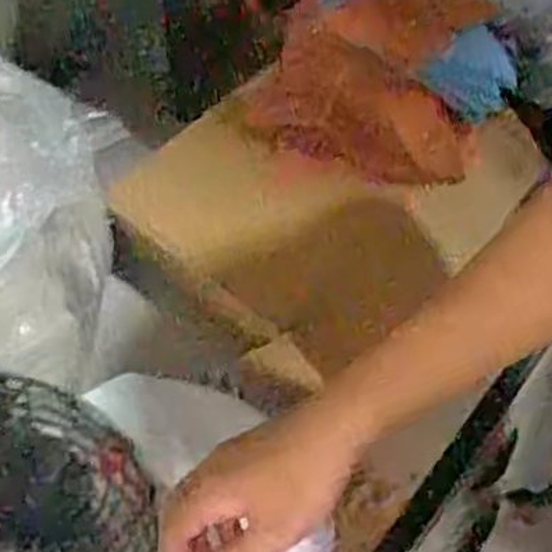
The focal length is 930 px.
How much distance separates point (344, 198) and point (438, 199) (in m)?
0.09

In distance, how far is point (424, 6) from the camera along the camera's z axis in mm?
766

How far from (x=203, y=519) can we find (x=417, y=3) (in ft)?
1.50

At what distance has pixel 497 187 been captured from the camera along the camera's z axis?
81.7 centimetres

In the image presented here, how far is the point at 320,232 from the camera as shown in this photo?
78.7 cm

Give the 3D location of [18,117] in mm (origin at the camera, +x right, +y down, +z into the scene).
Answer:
(-195, -122, 728)

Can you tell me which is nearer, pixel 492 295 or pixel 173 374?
pixel 492 295

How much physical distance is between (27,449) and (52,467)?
0.054 feet

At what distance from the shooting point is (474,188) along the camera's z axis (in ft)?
2.66

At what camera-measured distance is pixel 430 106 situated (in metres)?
0.75

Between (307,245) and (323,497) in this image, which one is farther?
(307,245)

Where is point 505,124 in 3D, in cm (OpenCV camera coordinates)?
(19.8, -13.0, 78.2)

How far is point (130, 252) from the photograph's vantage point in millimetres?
784

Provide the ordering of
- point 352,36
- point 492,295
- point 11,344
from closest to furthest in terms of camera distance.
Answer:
1. point 492,295
2. point 11,344
3. point 352,36

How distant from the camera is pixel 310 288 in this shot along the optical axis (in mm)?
818

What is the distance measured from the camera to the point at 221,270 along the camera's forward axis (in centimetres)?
78.6

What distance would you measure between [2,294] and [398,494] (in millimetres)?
316

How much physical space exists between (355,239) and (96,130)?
0.24m

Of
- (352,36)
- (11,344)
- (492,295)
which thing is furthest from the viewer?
(352,36)

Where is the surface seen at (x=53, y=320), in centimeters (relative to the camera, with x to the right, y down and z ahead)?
(-15.5, 3.0, 68.3)

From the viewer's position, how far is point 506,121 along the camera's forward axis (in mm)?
780

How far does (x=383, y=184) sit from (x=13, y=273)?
30.2cm
